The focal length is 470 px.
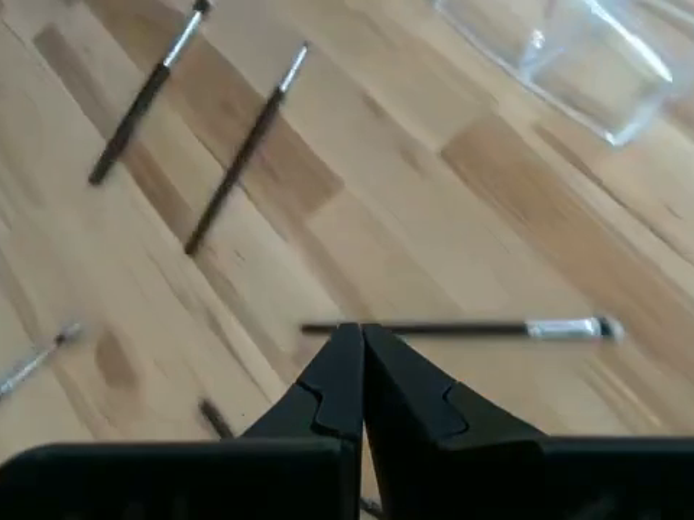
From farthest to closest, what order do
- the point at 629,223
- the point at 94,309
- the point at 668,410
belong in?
the point at 94,309 → the point at 629,223 → the point at 668,410

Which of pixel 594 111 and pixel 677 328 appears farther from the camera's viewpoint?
pixel 594 111

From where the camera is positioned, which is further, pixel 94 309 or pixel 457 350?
pixel 94 309

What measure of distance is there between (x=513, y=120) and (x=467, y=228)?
63 mm

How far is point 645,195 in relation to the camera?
226 millimetres

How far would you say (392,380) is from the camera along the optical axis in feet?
0.253

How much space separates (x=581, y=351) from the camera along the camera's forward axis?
0.697 feet

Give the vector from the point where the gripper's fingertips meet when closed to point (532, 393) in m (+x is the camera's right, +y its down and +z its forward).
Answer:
(0.077, 0.040, 0.101)

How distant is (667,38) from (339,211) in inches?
7.36

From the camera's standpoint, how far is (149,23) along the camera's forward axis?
0.950 ft

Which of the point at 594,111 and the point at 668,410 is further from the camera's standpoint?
the point at 594,111

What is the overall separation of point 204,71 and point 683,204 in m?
0.260

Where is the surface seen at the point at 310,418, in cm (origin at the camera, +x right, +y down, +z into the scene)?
(-0.5, 2.1, 6.2)

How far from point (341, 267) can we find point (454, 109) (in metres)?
0.103

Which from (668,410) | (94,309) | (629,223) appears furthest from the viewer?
(94,309)

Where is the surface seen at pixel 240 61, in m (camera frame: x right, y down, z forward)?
(-0.063, -0.118, 0.274)

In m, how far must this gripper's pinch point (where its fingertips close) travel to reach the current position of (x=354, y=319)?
0.119

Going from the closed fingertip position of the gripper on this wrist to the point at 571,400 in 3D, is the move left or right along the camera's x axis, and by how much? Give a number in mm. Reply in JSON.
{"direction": "right", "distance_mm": 93}

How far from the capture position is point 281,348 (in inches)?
9.02

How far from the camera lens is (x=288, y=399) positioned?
68 mm

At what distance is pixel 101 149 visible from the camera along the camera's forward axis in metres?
0.271

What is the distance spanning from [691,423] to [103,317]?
279 millimetres

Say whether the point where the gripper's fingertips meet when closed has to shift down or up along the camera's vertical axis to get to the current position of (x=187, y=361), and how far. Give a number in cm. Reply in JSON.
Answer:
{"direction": "down", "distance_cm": 3.3}

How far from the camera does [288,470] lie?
1.34 inches

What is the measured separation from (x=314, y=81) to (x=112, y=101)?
0.126m

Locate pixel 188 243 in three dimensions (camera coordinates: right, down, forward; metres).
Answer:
(-0.086, -0.009, 0.249)

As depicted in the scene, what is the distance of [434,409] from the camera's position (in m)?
0.067
